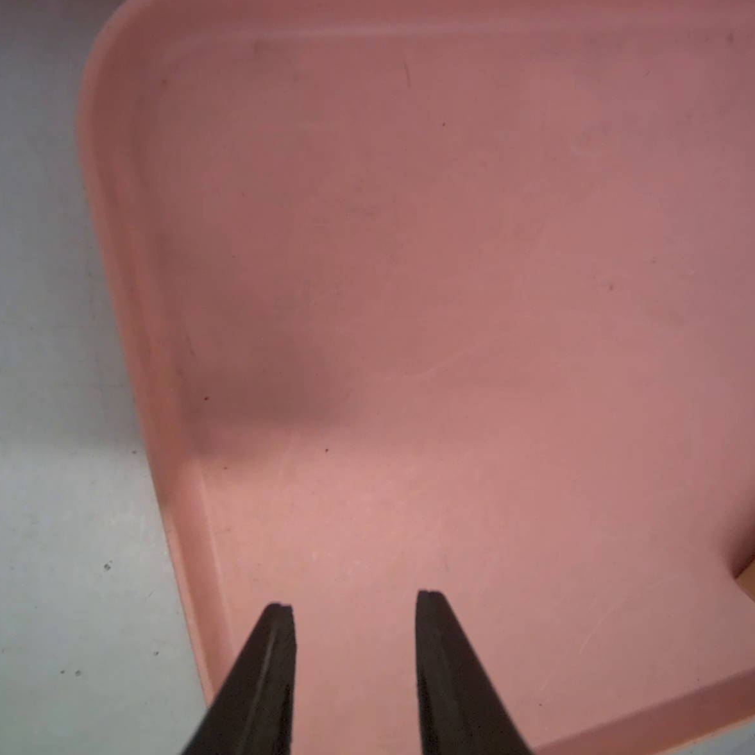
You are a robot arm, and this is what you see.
1. Is the gripper more to the left than the pink tray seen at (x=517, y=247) is? Write 1 for yes and 0 for no.
1
2. Question for the scene: gripper goes 15 cm ahead in its facing direction — is the pink tray still beyond it? Write 1 for yes and 0 for no.
0
